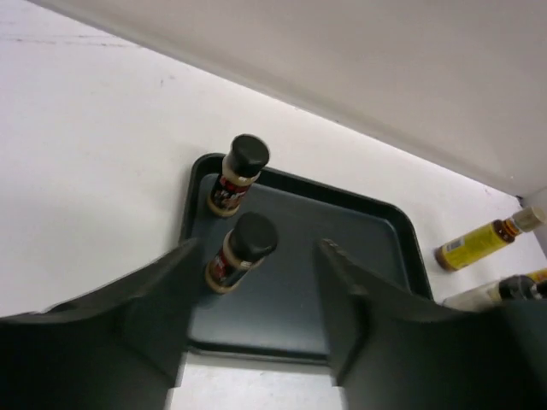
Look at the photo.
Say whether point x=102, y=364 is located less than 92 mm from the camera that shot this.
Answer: yes
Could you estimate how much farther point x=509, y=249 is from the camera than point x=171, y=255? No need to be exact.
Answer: 511 mm
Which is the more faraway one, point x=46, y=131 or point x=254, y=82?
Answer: point x=254, y=82
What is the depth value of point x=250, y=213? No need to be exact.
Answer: 289 mm
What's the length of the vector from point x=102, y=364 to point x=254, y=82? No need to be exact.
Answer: 570 mm
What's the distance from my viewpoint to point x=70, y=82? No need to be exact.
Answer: 416 mm
